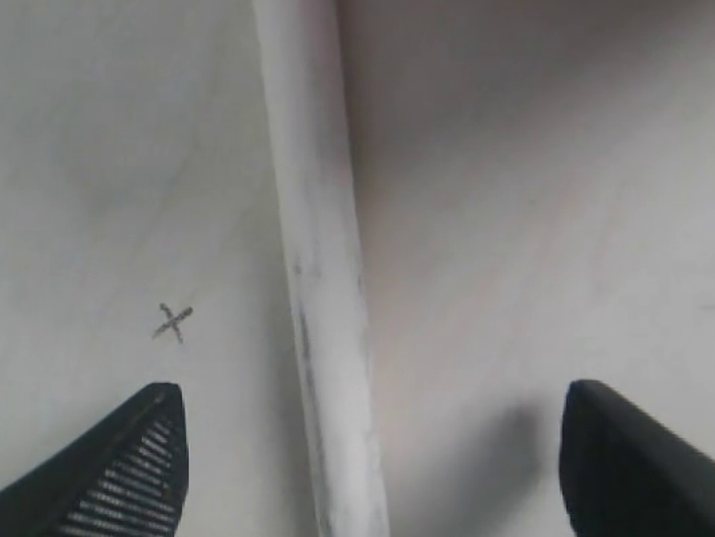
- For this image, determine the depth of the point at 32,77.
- ~12.8 centimeters
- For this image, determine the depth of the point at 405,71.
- ~11.9 centimeters
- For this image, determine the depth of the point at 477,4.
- ~11.5 centimeters
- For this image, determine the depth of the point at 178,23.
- ~12.3 centimeters
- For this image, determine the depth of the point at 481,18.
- ~11.5 centimeters
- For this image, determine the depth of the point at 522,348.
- ~12.8 centimeters
